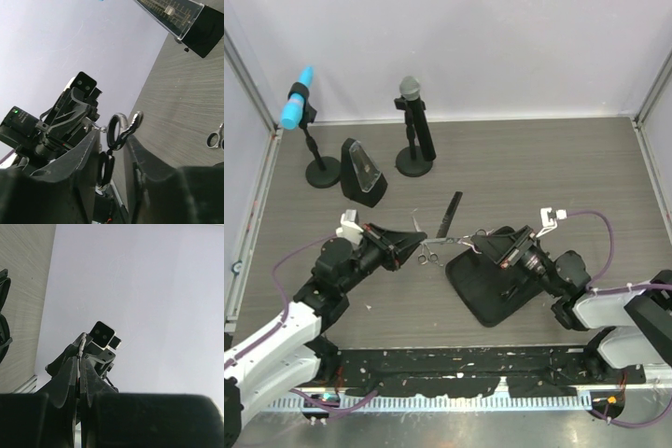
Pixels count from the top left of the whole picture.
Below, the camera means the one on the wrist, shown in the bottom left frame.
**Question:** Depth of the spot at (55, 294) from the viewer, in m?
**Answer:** ~0.778 metres.

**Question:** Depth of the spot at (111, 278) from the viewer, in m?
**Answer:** ~0.798 metres.

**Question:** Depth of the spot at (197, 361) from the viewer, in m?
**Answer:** ~0.826 metres.

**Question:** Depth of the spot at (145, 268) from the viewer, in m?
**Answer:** ~0.807 metres.

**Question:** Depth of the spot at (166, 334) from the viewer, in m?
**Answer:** ~0.817 metres.

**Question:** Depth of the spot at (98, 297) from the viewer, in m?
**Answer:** ~0.795 metres.

